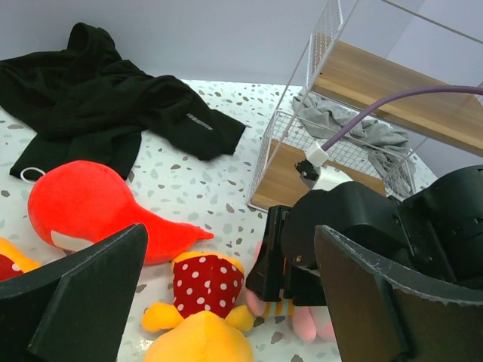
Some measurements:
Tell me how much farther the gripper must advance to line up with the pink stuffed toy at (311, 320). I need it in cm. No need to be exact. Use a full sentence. Depth-wise, along the approach, the pink stuffed toy at (311, 320) lies in front of the fingers by 4 cm.
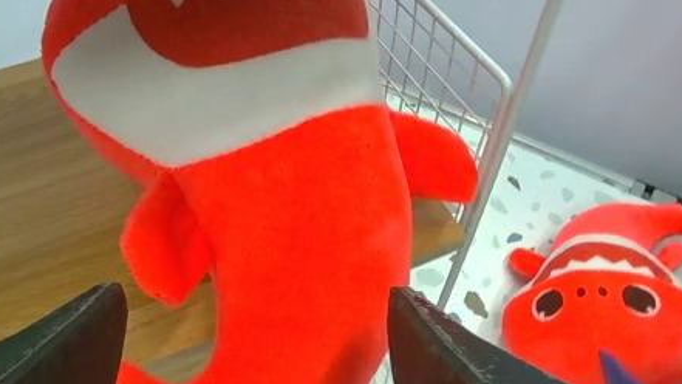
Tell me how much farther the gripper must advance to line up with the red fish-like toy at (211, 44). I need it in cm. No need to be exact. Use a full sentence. Depth-wise, along the approach, the red fish-like toy at (211, 44) lies in front of the fingers by 7 cm.
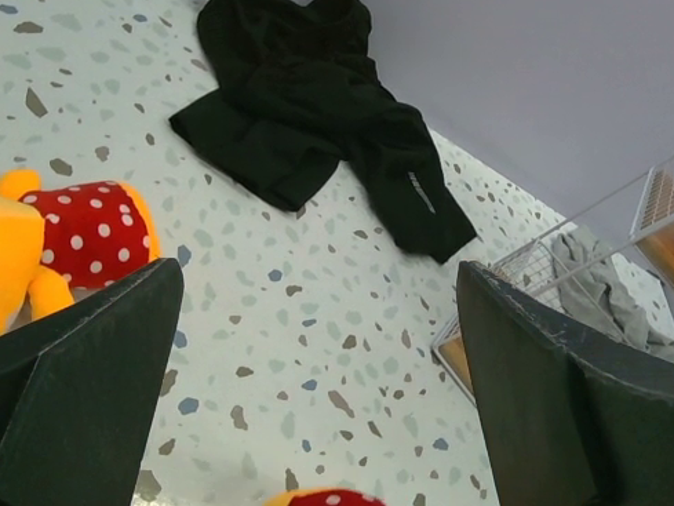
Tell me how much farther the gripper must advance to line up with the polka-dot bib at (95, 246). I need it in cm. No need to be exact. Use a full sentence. Depth-wise, along the approach, the polka-dot bib at (95, 246) lies in front of the fingers by 12 cm.
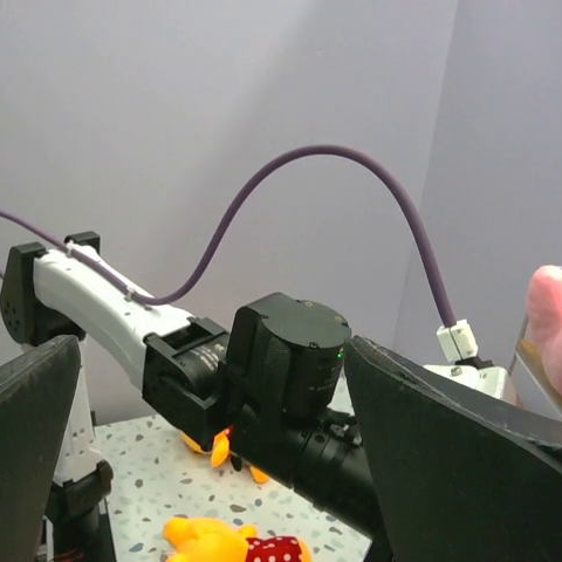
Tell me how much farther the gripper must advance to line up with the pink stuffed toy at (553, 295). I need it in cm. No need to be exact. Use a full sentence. Depth-wise, along the approach, the pink stuffed toy at (553, 295) lies in front of the fingers by 11 cm.
